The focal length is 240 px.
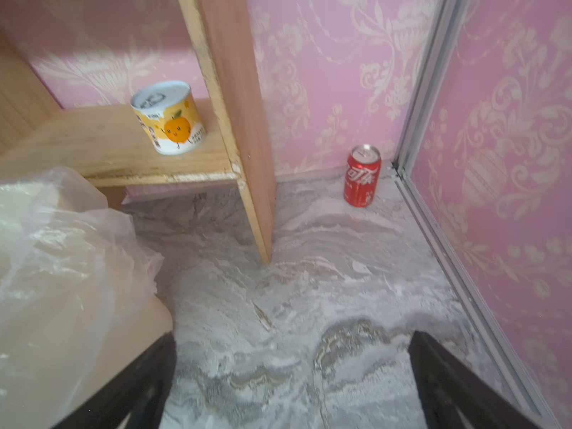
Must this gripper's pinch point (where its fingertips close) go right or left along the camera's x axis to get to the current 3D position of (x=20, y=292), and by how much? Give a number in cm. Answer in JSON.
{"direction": "left", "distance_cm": 16.8}

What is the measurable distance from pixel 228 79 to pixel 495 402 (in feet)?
0.912

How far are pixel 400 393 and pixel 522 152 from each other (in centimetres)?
34.9

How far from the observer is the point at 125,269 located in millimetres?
210

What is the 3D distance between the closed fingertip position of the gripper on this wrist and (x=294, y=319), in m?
0.316

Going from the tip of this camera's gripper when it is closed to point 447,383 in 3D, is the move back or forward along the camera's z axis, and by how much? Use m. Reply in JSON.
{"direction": "back", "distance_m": 0.022}

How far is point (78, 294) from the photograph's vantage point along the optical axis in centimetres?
16.8

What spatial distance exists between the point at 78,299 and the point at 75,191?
106mm

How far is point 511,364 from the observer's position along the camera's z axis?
0.351 m

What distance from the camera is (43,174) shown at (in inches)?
9.21

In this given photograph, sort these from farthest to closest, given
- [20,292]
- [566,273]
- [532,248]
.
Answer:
1. [532,248]
2. [566,273]
3. [20,292]

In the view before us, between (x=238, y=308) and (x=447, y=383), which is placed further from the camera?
(x=238, y=308)

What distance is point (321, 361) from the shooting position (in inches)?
13.89

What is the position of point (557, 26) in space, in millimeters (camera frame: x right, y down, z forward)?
(313, -202, 266)

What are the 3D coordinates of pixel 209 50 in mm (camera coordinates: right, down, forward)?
(-65, -130, 203)

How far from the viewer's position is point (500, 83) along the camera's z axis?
1.130ft

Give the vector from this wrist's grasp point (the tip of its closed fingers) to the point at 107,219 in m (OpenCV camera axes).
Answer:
(-0.153, -0.046, 0.110)

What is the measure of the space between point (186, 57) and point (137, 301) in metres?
0.390

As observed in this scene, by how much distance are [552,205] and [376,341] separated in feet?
0.924

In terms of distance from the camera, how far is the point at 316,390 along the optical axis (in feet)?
1.092

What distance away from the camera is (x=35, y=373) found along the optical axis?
0.143 metres

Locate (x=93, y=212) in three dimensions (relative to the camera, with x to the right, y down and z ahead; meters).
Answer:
(-0.160, -0.002, 0.204)

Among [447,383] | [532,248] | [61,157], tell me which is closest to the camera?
[447,383]

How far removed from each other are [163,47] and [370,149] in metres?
0.406

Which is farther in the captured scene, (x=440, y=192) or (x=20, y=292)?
(x=440, y=192)

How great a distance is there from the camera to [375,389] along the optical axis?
1.069 ft

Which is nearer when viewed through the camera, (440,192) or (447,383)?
(447,383)
